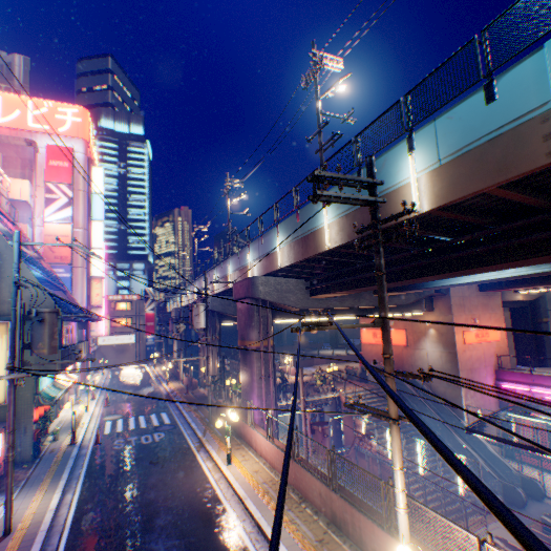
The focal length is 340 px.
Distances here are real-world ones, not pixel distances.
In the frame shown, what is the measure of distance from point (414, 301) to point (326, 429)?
47.7ft

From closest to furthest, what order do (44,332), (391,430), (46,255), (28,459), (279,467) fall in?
(391,430)
(44,332)
(279,467)
(28,459)
(46,255)

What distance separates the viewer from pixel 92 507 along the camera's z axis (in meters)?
12.3

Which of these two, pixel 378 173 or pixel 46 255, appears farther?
pixel 46 255

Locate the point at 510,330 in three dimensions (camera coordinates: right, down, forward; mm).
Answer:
(2334, 546, 3342)

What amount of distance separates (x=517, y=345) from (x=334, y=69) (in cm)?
3404

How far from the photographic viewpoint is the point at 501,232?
37.6ft

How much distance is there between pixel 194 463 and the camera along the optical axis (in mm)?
15839

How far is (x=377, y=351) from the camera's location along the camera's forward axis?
35.9 metres

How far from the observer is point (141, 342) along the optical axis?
6225 centimetres

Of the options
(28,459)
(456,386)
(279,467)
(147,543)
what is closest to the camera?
(147,543)

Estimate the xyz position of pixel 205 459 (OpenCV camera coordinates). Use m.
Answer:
(-3.44, 9.01, 16.25)

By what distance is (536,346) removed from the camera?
34356 mm

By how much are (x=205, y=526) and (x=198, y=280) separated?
1235 inches

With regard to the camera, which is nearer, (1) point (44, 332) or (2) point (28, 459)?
(1) point (44, 332)

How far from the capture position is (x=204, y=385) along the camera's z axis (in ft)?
111

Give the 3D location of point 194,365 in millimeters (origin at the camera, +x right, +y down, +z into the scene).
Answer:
(-14160, 15901, 58517)

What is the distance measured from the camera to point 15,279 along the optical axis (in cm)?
1164

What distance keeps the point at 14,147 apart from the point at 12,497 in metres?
39.2

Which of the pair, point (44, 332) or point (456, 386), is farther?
point (456, 386)

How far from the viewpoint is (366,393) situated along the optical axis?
28.2m

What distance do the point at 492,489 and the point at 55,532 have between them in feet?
82.3

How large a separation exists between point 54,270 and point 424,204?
116ft
